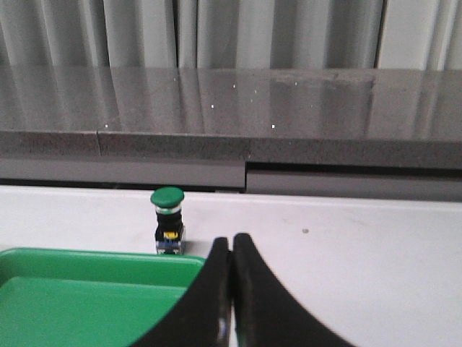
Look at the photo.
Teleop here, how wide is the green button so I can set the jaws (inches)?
approx. 1.4 inches
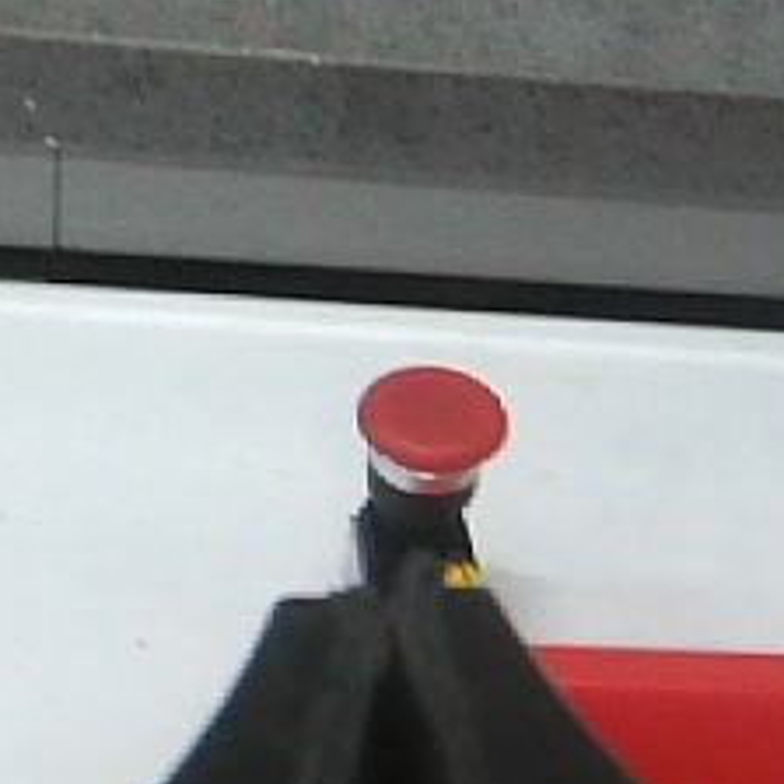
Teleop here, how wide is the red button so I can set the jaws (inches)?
approx. 1.5 inches
